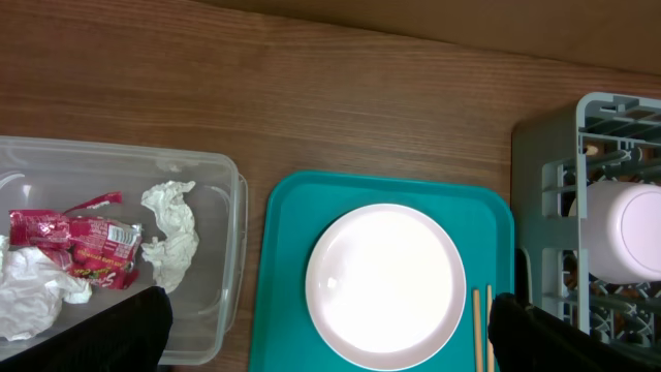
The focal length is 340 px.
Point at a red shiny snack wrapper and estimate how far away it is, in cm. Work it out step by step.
Pixel: (90, 244)
Edges: (69, 272), (77, 217)
Span in pixels = sqrt((77 - 69)^2 + (272 - 217)^2) = 56 px
Physical span: about 5.9 cm
Distance from the camera = focal length * physical span / span in pixels = 340 * 5.9 / 56 = 35.8 cm
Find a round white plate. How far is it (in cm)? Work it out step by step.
Pixel: (384, 277)
Edges: (306, 287), (465, 287)
Span in pixels = 465 - 306 = 159 px
Physical span: about 18.5 cm
Distance from the camera = focal length * physical span / span in pixels = 340 * 18.5 / 159 = 39.6 cm
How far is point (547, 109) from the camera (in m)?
0.458
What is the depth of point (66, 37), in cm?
42.4
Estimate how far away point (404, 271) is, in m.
0.403
